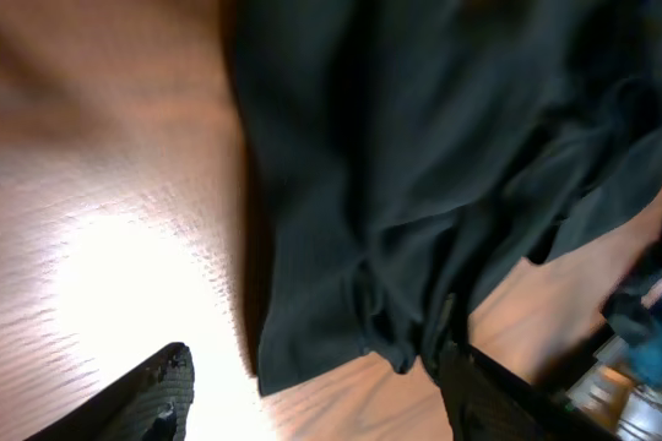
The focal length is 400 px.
The black fabric located at (x=464, y=124) - right of the hand or not? -> yes
Teleop check — nudging the hand 0.07 metres forward, would it still be short of the black fabric located at (x=464, y=124)? -> yes
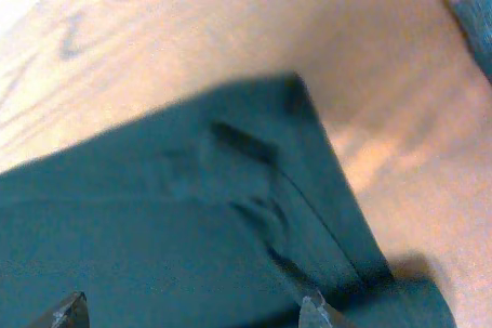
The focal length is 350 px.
Teleop check — nudging the hand 0.07 metres forward, would it still be short of the dark fabric located at (x=189, y=218)? -> yes
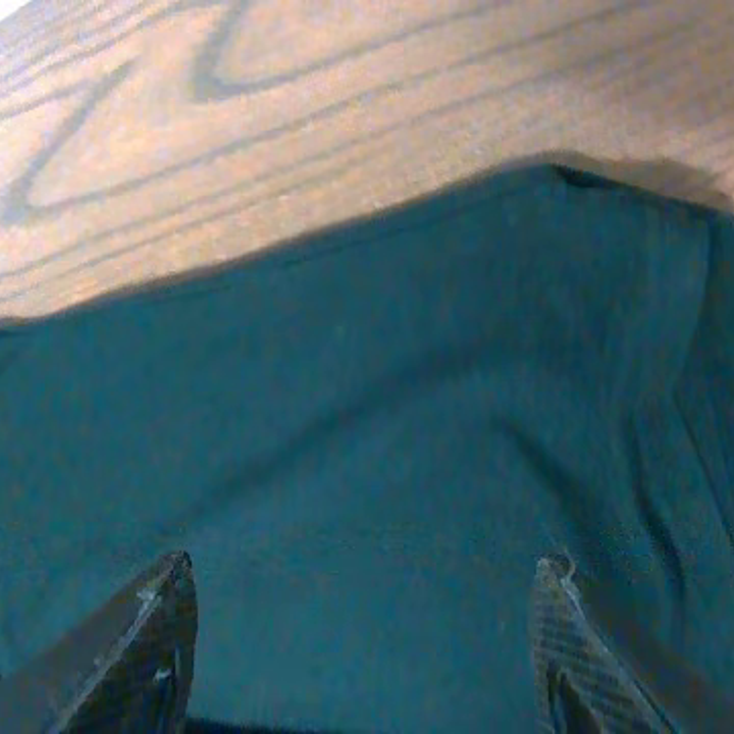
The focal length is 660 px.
Teleop check — nudging the hand 0.35 metres forward, would it still be short of the dark fabric located at (x=455, y=394)? -> no
